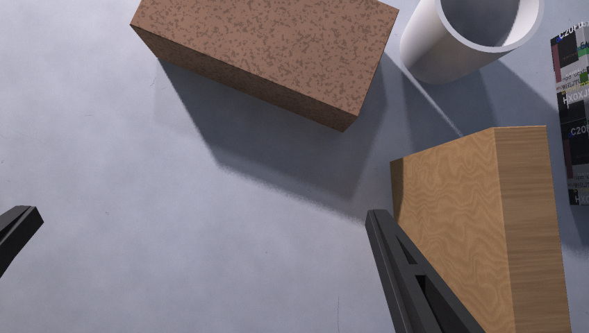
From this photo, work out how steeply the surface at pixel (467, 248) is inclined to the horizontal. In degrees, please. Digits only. 90
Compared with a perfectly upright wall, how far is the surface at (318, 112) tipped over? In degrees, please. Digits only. 0
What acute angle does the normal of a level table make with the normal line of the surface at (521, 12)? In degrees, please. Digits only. 88
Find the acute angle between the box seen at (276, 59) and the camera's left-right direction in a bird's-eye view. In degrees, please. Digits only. 22
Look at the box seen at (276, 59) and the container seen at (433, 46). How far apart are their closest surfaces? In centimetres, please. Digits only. 1.9
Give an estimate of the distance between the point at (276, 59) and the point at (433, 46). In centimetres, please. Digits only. 14.1
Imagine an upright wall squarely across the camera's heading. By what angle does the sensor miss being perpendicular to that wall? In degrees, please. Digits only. 7
